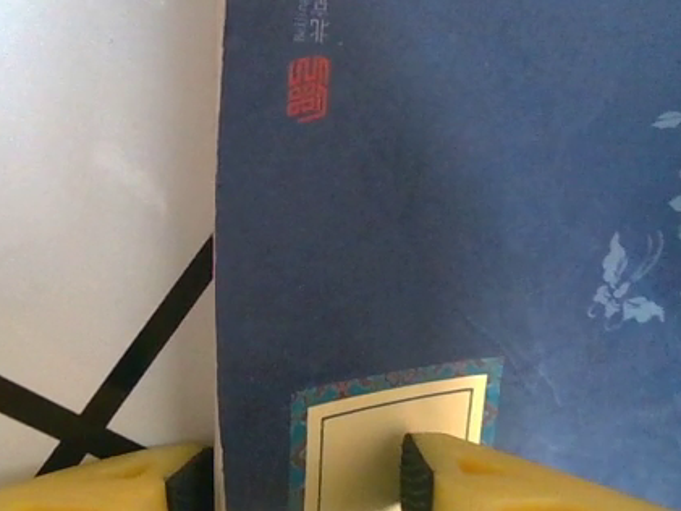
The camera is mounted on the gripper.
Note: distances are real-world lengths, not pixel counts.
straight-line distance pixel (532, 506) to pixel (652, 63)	6 cm
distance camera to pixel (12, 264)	7 cm
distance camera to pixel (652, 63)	9 cm
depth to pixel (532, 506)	7 cm
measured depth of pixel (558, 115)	9 cm
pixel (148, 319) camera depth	8 cm
